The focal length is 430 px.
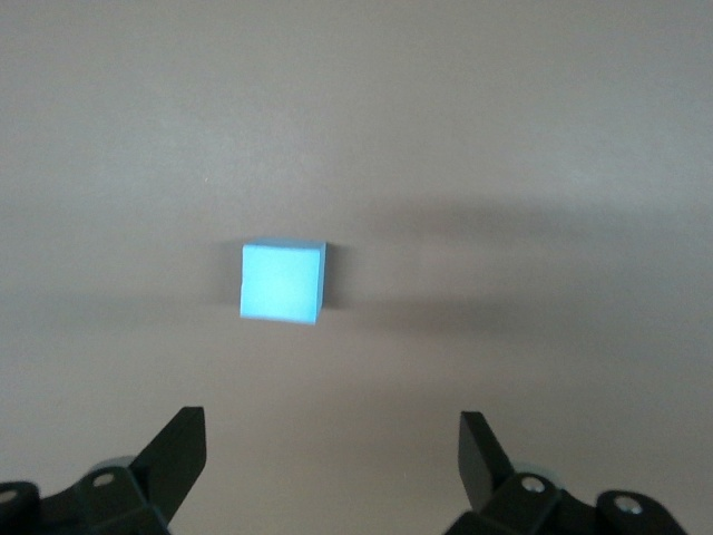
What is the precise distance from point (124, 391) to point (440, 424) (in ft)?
1.02

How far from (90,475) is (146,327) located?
0.33m

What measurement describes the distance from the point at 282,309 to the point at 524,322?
8.89 inches

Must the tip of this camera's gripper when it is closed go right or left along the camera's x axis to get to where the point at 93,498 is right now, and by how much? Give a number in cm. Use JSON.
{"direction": "left", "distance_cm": 5.0}

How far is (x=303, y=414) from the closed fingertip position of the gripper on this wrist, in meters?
0.27

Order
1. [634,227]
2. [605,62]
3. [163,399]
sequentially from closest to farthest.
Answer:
[605,62]
[634,227]
[163,399]

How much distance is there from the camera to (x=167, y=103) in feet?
1.22

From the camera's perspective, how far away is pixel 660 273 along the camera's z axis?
15.64 inches

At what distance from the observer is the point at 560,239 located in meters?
0.39

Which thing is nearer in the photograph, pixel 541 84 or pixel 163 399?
pixel 541 84

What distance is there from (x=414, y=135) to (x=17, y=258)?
38.0 cm

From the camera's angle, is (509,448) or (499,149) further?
(509,448)

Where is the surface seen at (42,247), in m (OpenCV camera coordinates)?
(-0.292, -0.022, 0.393)

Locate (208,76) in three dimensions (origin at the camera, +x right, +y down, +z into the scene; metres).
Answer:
(-0.129, -0.168, 0.367)

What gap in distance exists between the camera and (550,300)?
0.40 m

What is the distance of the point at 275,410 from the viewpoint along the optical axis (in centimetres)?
42.2

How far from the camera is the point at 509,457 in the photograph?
1.411 feet

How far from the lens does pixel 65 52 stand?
1.195 ft

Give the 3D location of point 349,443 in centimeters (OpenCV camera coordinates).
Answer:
(-1.1, 16.9, 42.8)

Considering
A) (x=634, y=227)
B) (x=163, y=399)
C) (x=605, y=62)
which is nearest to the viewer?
(x=605, y=62)

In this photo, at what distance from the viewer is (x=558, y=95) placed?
37.0 cm

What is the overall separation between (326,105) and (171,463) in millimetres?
319

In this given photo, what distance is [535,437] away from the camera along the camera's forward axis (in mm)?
426

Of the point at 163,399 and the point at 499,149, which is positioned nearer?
the point at 499,149

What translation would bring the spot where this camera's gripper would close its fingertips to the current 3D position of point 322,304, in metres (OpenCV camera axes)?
(-0.025, -0.032, 0.238)

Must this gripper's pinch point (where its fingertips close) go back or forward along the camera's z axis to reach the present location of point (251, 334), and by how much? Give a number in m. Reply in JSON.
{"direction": "forward", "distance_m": 0.244}

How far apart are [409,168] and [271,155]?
12.2cm
